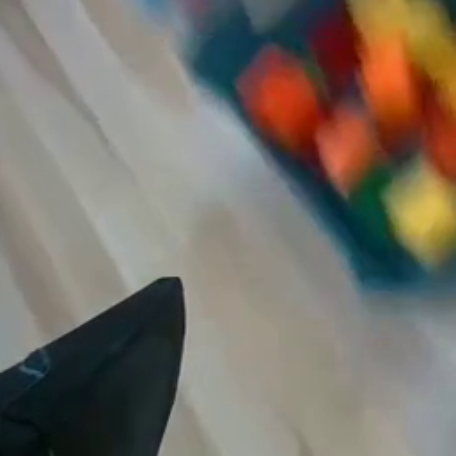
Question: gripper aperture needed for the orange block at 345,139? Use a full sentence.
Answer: Edge to edge, the orange block at 345,139 spans 1.4in.

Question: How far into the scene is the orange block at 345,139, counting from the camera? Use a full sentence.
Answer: From where the picture was taken, the orange block at 345,139 is about 12.5in away.

